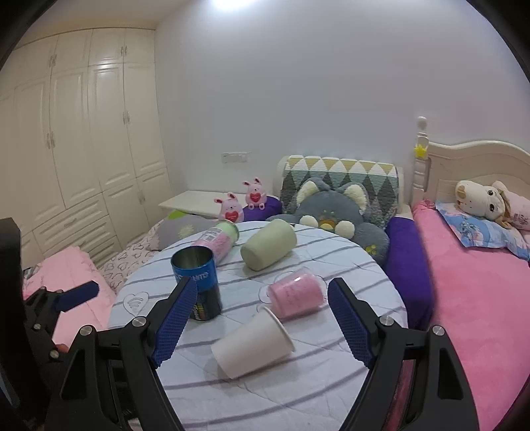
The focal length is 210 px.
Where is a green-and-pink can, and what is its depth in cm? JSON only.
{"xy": [219, 238], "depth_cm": 41.7}
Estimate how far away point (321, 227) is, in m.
0.886
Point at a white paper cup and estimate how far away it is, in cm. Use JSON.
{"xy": [262, 340], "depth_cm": 20.0}
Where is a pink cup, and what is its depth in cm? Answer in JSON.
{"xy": [297, 293], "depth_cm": 26.8}
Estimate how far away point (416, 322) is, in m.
0.428
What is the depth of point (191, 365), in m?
0.215
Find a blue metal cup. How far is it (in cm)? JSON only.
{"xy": [197, 259], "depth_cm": 30.6}
